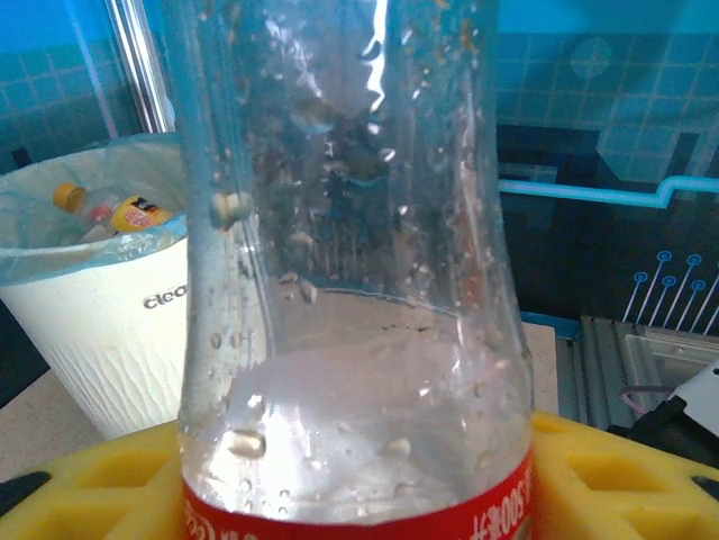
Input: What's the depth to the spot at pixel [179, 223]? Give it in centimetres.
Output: It's 36.1 centimetres away.
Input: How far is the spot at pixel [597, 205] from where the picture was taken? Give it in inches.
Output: Roughly 23.6 inches from the viewpoint.
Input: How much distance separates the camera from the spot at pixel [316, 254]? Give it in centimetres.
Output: Depth: 7.2 centimetres.
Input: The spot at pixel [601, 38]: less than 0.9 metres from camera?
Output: yes
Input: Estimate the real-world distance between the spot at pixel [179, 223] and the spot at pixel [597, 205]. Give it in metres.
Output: Around 0.535 metres.
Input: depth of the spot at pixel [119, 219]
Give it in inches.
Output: Its depth is about 17.2 inches.
